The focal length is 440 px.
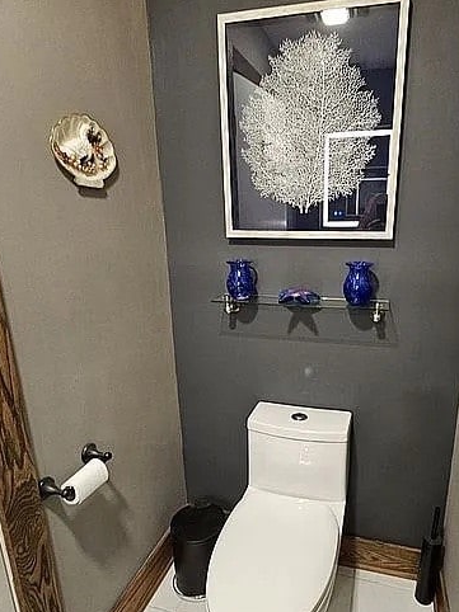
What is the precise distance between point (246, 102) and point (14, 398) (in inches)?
41.9

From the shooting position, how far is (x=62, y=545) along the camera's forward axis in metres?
1.27

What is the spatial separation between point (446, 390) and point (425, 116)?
0.88 meters

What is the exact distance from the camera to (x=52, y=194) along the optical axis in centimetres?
117

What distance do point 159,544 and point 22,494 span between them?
84 centimetres

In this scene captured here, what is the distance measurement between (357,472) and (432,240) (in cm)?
90

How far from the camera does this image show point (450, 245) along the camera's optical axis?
1313 mm

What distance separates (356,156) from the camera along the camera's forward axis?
133 cm

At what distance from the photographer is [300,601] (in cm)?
110

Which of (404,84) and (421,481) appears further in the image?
(421,481)

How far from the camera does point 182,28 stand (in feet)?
4.73

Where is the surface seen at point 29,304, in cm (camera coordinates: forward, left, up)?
(113, 47, 0)

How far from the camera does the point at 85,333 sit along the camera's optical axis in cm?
131

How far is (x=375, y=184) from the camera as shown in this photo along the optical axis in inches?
52.5

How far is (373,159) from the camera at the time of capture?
1.32 meters

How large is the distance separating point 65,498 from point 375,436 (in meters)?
1.03

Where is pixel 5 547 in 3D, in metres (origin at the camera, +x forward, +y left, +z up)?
(1.06, 0.51, -0.56)

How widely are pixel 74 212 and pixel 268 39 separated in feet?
2.52

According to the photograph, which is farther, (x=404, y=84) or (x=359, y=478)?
(x=359, y=478)

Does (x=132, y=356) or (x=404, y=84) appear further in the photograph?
(x=132, y=356)

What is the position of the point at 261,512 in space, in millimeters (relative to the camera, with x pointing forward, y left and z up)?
(1435, -111, -688)
